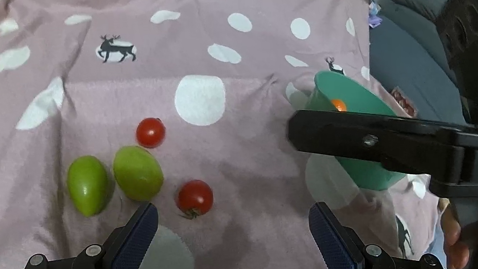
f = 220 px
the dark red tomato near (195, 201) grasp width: 29 mm.
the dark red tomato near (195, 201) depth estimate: 163 mm.
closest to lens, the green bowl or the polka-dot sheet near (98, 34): The green bowl.
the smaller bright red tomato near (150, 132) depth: 196 mm.
